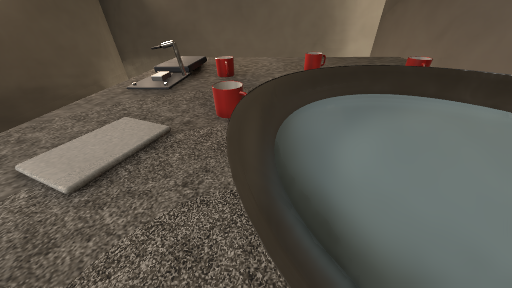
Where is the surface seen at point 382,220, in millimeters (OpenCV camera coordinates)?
(139, 84, 208)

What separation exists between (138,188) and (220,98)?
1.138 feet

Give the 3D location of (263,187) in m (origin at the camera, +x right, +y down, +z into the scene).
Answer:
(0.008, 0.046, 0.199)

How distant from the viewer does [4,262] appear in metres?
0.269

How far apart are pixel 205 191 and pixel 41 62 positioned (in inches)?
139.02

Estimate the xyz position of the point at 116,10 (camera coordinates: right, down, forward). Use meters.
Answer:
(-2.389, -2.286, 3.239)

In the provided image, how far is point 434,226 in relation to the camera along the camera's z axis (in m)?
0.201

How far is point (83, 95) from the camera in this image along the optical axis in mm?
2972

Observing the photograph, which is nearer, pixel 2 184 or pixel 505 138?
pixel 505 138

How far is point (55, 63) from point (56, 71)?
104mm

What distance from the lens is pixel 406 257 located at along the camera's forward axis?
17.6 centimetres

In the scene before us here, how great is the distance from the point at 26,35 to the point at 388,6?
431.1 cm

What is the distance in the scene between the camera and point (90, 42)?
3061 mm

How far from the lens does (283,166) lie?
28.7cm

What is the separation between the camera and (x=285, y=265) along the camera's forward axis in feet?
0.369

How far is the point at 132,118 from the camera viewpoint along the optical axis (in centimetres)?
62.0

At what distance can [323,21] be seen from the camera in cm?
309.5

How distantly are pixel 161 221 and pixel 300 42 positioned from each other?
143.38 inches

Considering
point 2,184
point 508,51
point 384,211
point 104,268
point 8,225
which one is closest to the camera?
point 384,211

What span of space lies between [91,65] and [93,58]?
132 millimetres

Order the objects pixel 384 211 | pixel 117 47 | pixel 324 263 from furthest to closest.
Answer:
pixel 117 47 → pixel 384 211 → pixel 324 263

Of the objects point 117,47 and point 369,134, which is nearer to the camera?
point 369,134

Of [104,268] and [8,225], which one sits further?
[8,225]
